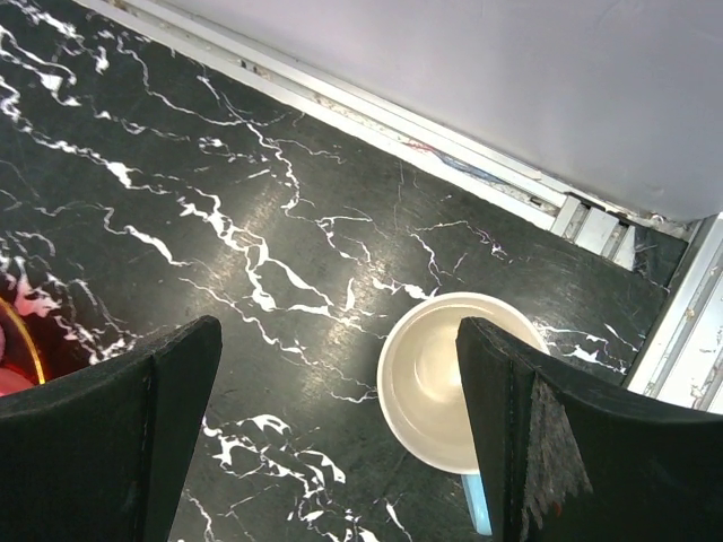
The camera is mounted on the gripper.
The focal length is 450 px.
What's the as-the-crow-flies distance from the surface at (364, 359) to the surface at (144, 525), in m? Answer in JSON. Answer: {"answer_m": 0.226}
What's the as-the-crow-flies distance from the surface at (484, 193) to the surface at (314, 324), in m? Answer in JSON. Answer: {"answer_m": 0.156}
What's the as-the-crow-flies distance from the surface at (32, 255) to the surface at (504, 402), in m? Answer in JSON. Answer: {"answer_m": 0.399}
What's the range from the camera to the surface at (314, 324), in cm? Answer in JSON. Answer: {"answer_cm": 32.2}
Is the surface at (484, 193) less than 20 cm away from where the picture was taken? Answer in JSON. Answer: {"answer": false}
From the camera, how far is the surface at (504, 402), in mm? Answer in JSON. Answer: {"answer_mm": 104}
